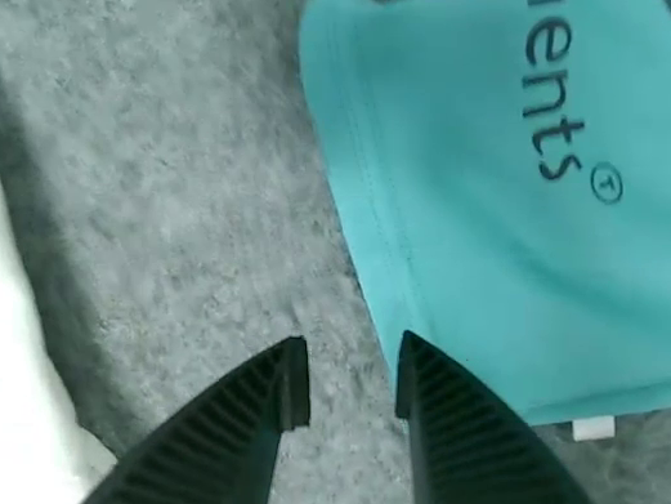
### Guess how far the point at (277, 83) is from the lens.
Approximately 175 mm.

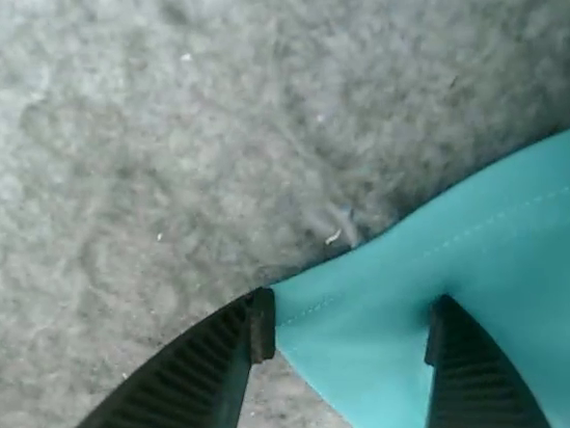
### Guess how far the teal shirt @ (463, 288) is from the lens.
Approximately 106 mm.

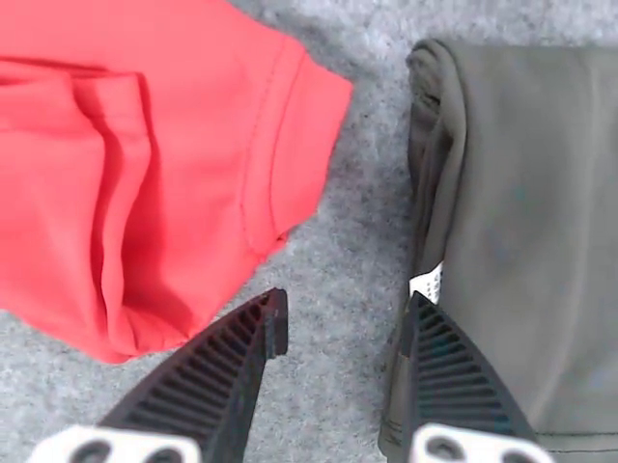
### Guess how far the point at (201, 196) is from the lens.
Approximately 151 mm.

